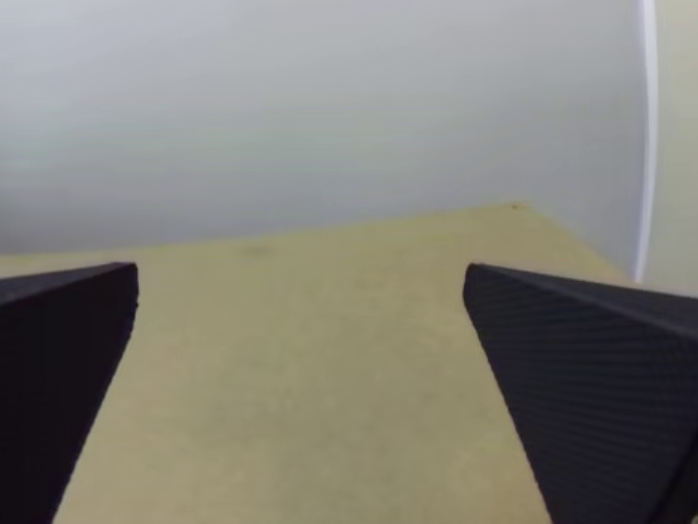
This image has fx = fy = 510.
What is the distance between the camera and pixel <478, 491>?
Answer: 231 millimeters
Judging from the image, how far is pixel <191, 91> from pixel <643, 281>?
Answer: 764 millimeters
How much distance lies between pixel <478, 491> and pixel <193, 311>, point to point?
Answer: 279 millimeters
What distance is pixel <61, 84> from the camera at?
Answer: 547 millimeters
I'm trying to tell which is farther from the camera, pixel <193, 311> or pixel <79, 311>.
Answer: pixel <193, 311>
